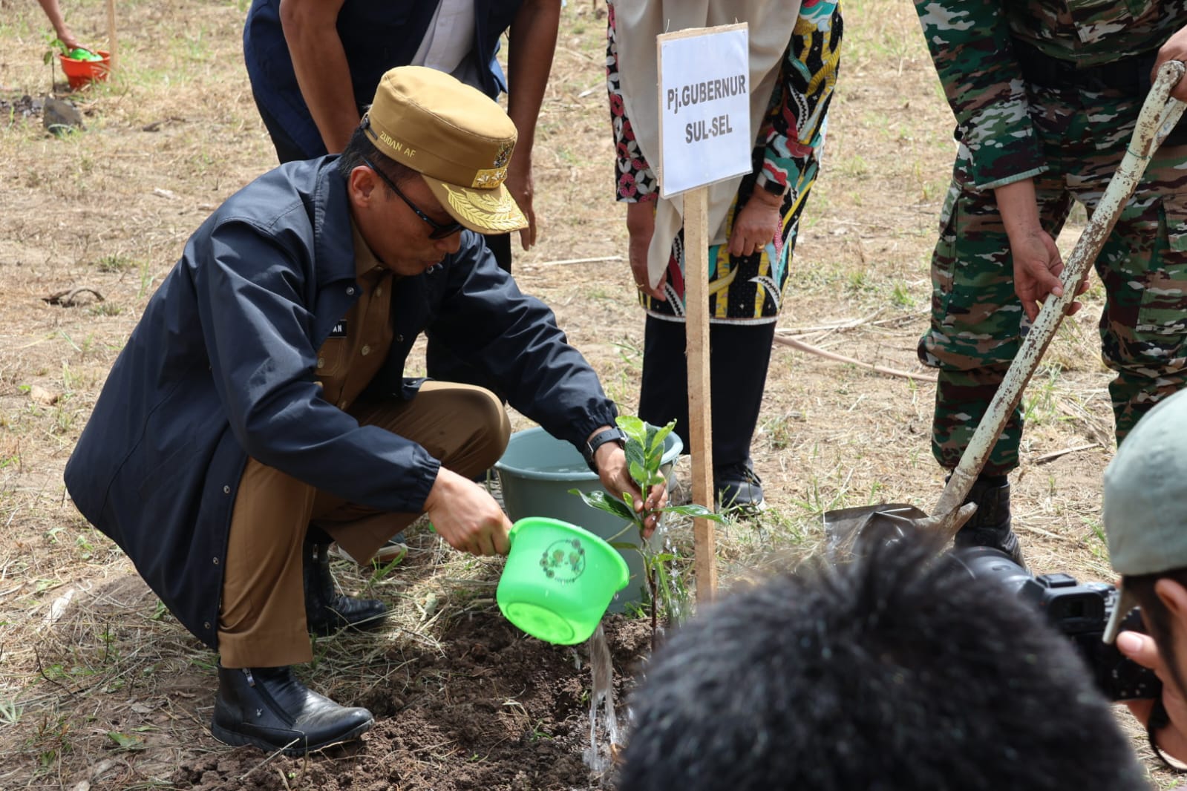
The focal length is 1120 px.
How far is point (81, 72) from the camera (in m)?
7.55
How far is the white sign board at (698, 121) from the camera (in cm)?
200.2
